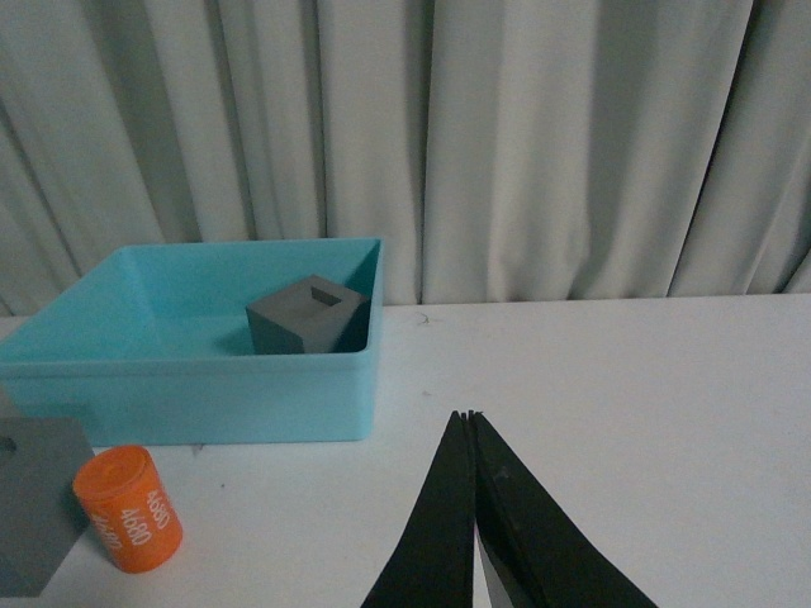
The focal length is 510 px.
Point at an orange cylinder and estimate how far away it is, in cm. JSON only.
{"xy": [126, 511], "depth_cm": 31.9}
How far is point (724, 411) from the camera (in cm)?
47.6
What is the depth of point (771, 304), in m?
0.630
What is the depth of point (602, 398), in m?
0.496
